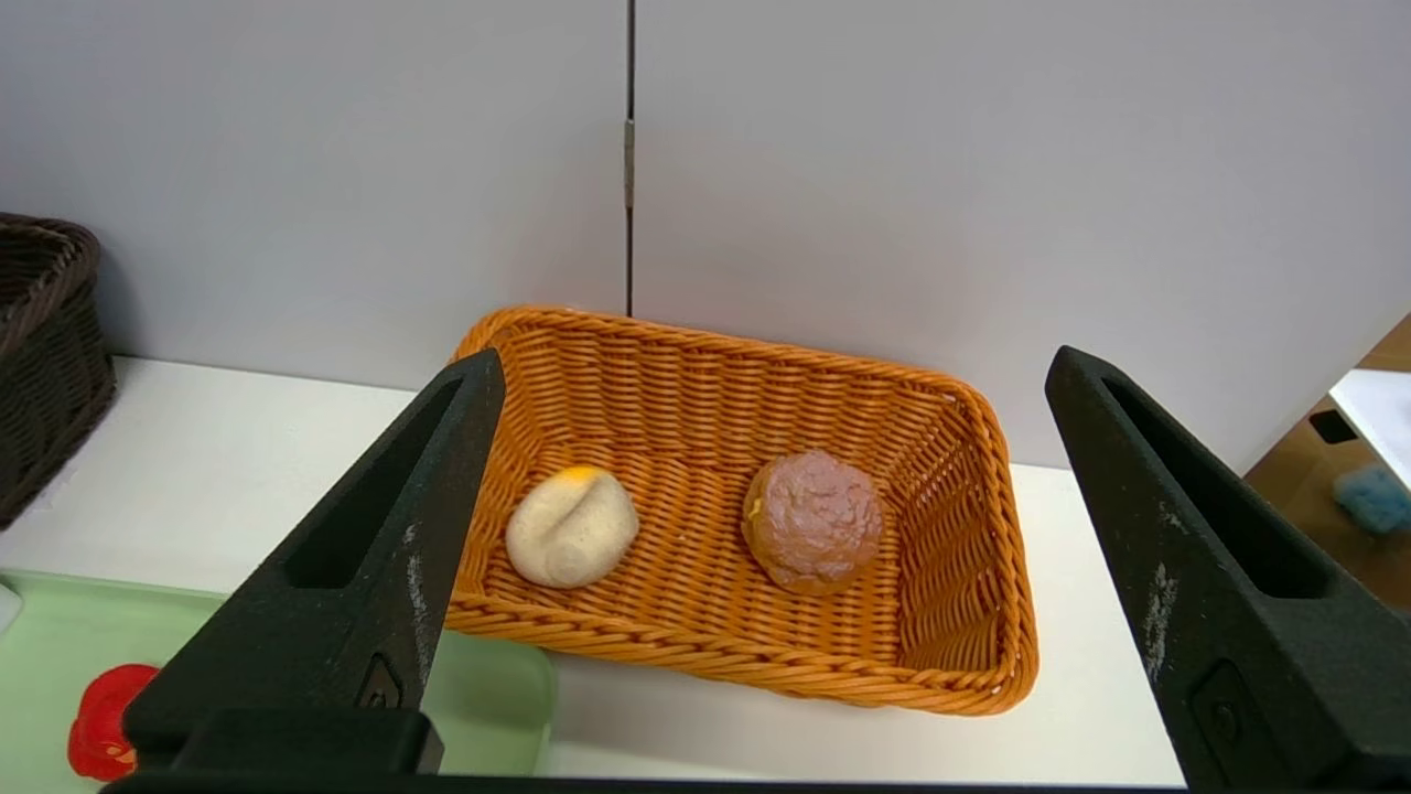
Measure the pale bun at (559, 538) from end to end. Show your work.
True size ≈ 6.8 cm
Edges: (516, 571), (625, 489)
Size in the image = √((625 - 516)² + (571 - 489)²) = 136 px
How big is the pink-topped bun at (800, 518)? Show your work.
True size ≈ 7.2 cm
Edges: (749, 492), (874, 555)
Size in the image = √((874 - 749)² + (555 - 492)²) = 140 px
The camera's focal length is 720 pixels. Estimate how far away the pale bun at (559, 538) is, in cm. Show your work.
Distance from the camera = focal length · true size / size in the image = 720 · 6.8 / 136 = 36.0 cm
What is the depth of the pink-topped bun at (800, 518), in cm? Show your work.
Distance from the camera = focal length · true size / size in the image = 720 · 7.2 / 140 = 37.0 cm
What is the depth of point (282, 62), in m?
0.337
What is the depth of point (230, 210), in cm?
39.6
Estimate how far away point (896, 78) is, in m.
0.319
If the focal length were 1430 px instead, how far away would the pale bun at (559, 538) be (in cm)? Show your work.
Distance from the camera = focal length · true size / size in the image = 1430 · 6.8 / 136 = 71.5 cm
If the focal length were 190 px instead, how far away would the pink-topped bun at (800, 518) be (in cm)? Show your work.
Distance from the camera = focal length · true size / size in the image = 190 · 7.2 / 140 = 9.8 cm
